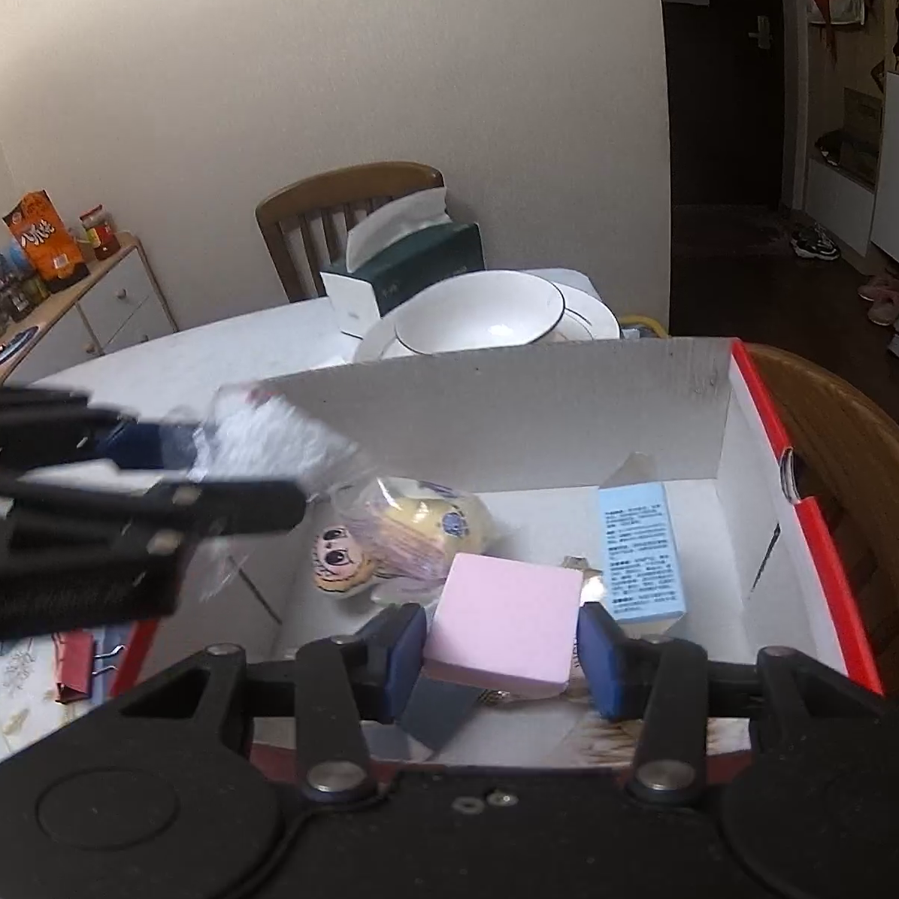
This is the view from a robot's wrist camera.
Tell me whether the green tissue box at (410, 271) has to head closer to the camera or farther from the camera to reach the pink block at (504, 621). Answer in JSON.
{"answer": "closer"}
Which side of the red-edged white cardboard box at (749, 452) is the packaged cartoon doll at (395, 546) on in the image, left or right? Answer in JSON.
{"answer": "left"}
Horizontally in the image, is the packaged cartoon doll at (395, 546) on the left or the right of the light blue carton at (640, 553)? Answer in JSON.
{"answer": "left"}
